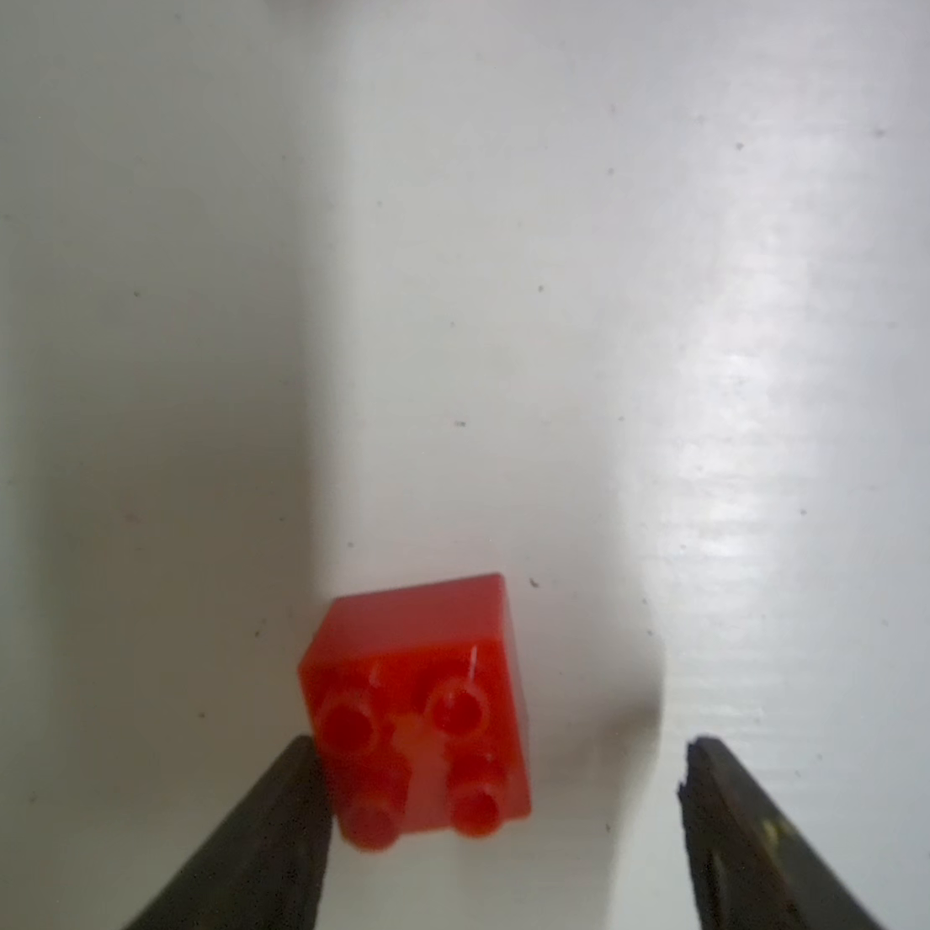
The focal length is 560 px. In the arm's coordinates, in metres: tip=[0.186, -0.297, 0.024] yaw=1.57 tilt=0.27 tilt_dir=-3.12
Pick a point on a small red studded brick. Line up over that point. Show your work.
Small red studded brick: at (416, 712)
Spot straight below the gripper: (509, 766)
Error right in the picture ≈ -0.014 m
Error up in the picture ≈ 0.016 m
Picture right, in the arm's axes = (cos(yaw), sin(yaw)) = (cos(1.57), sin(1.57)) = (0.001, 1.000)
Picture up, in the arm's axes = (-sin(yaw), cos(yaw)) = (-1.000, 0.001)
Move = error right · picture right + error up · picture up = -0.014 · (0.001, 1.000) + 0.016 · (-1.000, 0.001) = (-0.016, -0.014) m
New position = tip + move = (0.186, -0.297) + (-0.016, -0.014) = (0.170, -0.311) m
Distance to move = √((-0.016)² + (-0.014)²) = 0.021 m
Already lined up (within 0.02 m)? 0.021 ≥ 0.02, so no
